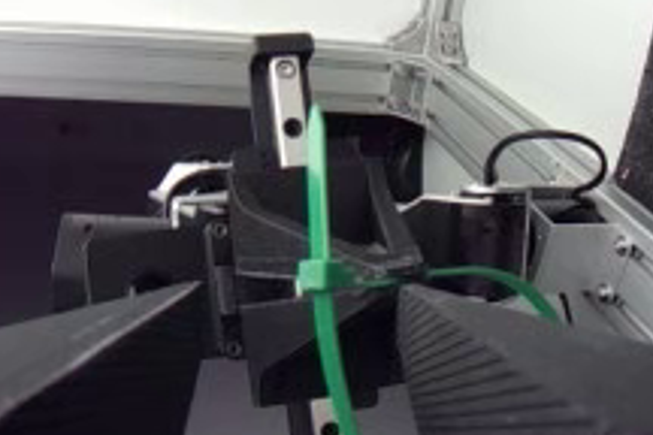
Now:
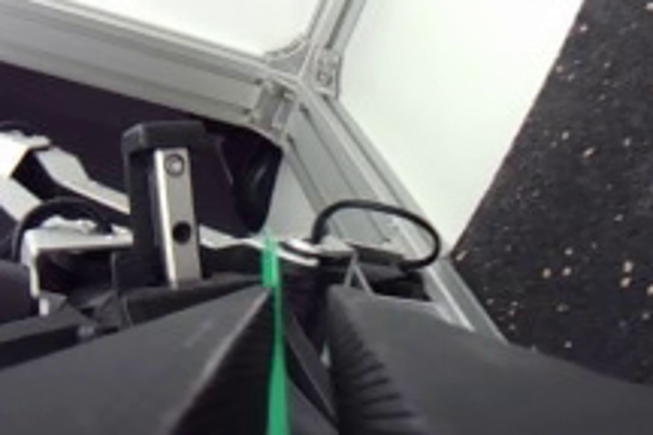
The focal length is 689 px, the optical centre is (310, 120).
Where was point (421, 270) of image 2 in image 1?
[590, 194]
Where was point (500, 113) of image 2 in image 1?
[628, 31]
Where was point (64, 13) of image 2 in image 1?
[185, 41]
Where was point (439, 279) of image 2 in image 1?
[610, 199]
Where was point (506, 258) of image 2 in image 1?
out of view
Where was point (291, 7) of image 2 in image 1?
out of view
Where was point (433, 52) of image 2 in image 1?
out of view
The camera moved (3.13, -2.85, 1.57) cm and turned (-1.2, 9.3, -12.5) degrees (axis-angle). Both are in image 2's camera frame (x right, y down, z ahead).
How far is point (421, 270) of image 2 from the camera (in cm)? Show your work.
Match in image 1: (590, 194)
Lens distortion: too large to triangulate
Depth by eye ≈ 48.3 cm
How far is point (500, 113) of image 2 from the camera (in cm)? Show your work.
Match in image 1: (628, 31)
Lens distortion: too large to triangulate
Depth by eye ≈ 51.3 cm
